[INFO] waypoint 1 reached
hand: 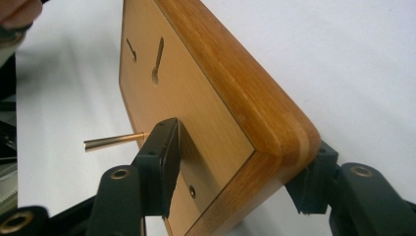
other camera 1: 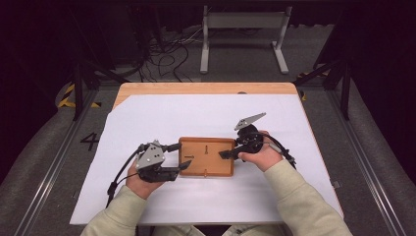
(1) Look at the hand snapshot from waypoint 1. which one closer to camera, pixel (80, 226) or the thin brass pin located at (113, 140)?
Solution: Pixel (80, 226).
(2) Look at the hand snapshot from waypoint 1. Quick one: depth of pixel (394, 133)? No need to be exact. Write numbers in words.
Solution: One hundred forty-six millimetres.
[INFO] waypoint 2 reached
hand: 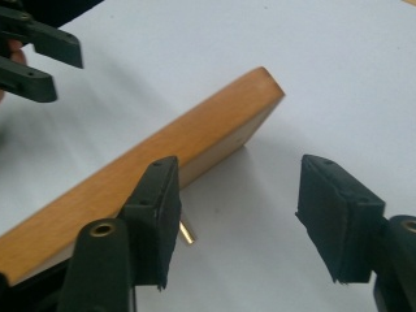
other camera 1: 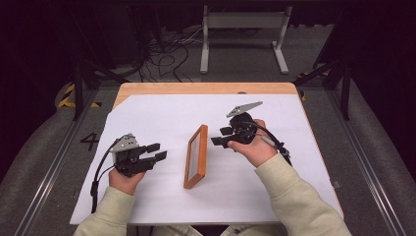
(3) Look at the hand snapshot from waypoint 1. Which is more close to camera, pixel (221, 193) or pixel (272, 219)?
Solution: Pixel (221, 193).
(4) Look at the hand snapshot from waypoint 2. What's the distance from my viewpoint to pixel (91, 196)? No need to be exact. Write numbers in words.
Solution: One hundred twenty-five millimetres.
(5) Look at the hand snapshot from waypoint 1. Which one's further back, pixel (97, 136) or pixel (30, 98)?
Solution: Pixel (30, 98).
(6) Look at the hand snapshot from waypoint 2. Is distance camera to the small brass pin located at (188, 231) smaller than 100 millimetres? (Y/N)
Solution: N.
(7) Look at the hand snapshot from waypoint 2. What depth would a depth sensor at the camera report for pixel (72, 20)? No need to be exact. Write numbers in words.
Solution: Four hundred forty-eight millimetres.
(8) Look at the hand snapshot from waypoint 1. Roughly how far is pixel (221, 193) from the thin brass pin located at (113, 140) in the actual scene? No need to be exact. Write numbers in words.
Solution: One hundred ten millimetres.
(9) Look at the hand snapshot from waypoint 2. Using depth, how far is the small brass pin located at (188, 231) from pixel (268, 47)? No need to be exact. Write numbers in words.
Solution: Two hundred eighteen millimetres.
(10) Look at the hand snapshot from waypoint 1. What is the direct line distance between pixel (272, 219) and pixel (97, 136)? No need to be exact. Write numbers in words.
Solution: One hundred seventy-seven millimetres.
